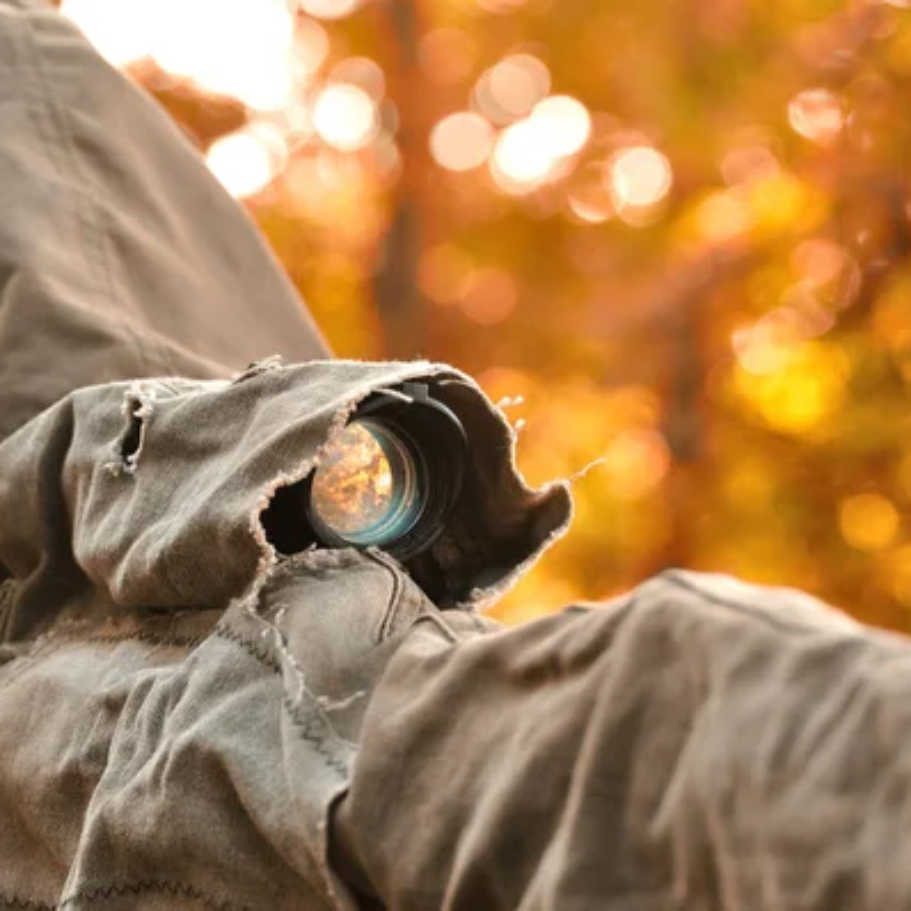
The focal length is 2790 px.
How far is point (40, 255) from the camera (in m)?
1.38
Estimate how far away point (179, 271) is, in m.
1.45
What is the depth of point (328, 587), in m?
1.03
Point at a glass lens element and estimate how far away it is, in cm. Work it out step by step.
Location: (365, 486)
Edge pixels: (360, 420), (369, 543)
Size in pixels = sqrt((369 - 360)^2 + (543 - 420)^2) = 123 px
Physical size ≈ 4.8 cm
Depth = focal length * physical size / size in pixels = 2790 * 4.8 / 123 = 108.9 cm
